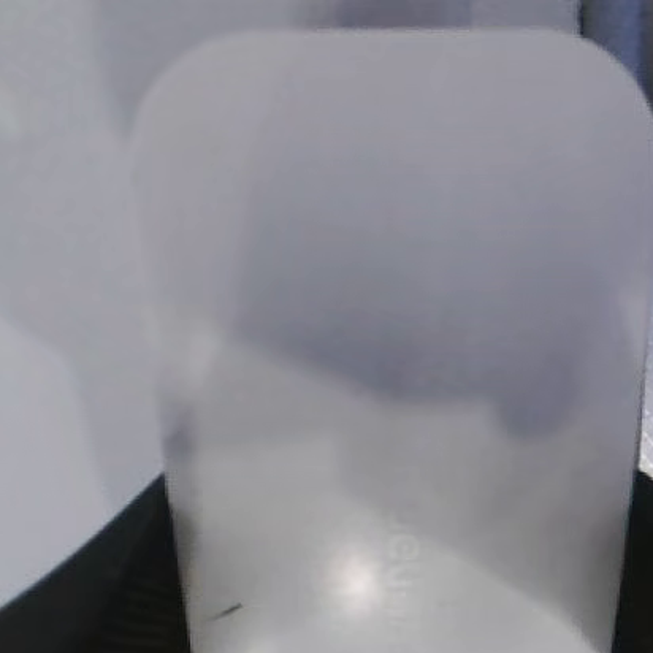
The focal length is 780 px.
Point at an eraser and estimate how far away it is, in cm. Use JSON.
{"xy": [398, 366], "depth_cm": 10.2}
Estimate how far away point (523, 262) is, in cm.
9.8
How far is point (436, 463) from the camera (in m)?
0.106
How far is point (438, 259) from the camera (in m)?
0.098
